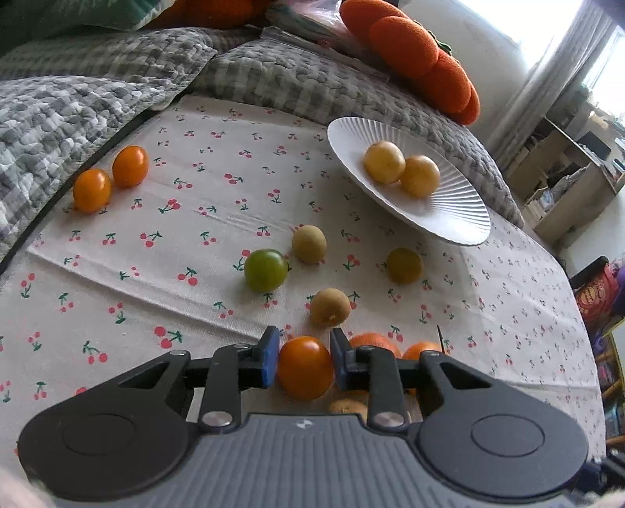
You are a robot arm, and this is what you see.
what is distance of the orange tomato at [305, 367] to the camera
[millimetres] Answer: 135
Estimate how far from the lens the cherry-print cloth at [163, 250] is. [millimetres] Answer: 184
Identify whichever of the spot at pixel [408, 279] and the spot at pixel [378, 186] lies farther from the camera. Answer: spot at pixel [378, 186]
